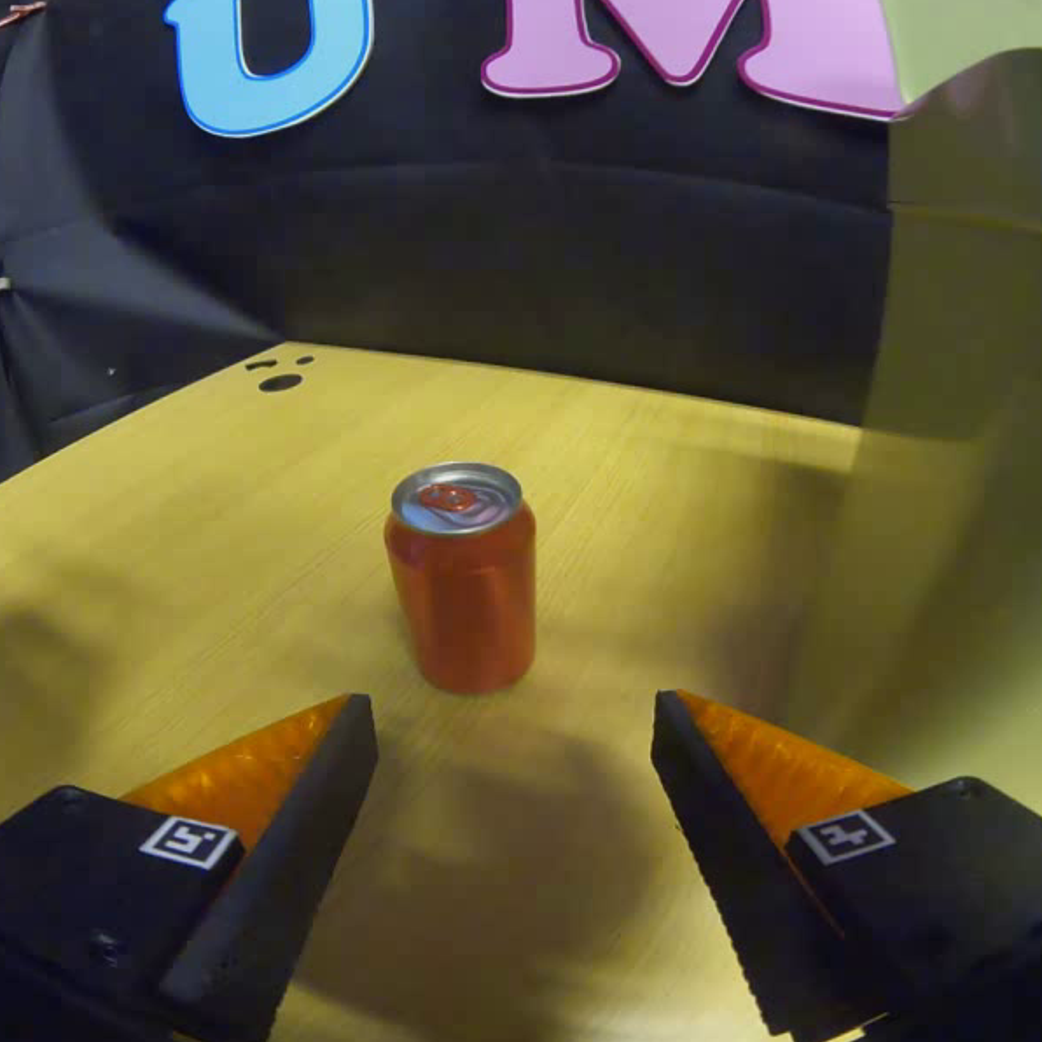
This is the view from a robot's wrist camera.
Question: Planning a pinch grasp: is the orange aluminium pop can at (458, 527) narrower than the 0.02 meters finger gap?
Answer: no

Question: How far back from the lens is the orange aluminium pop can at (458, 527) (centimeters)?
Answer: 20.3

